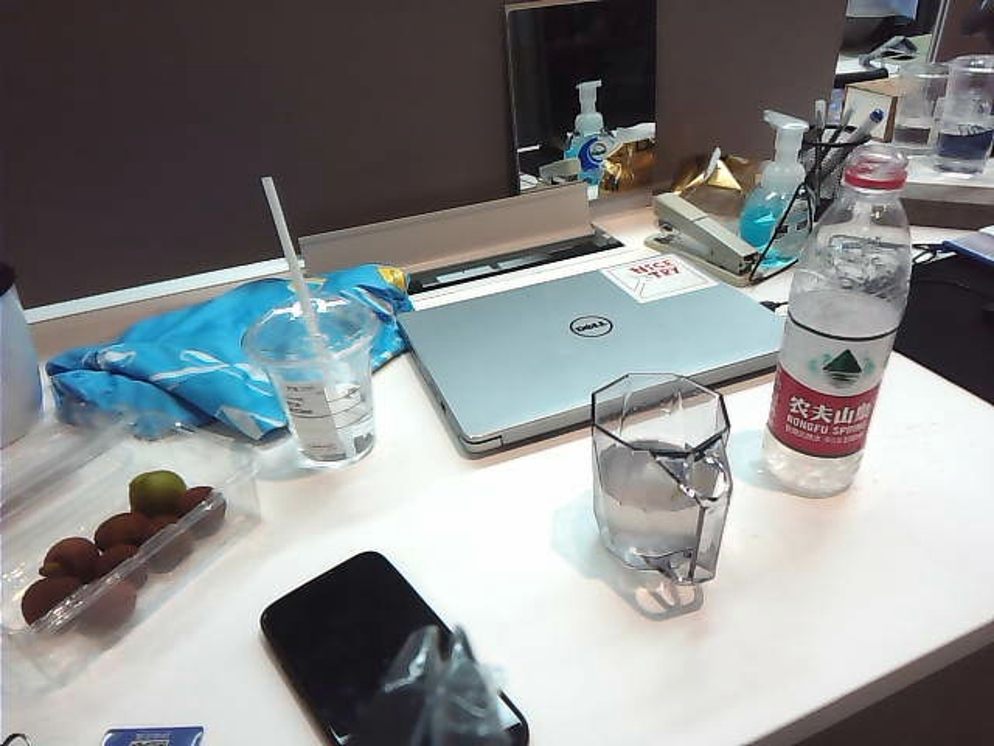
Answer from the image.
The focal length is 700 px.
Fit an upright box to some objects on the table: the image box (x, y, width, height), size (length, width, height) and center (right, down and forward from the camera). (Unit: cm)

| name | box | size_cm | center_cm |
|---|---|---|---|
| clear drinking glass | [592, 373, 141, 210] | [9.3, 7.7, 10.2] | [9.4, 6.9, 42.3] |

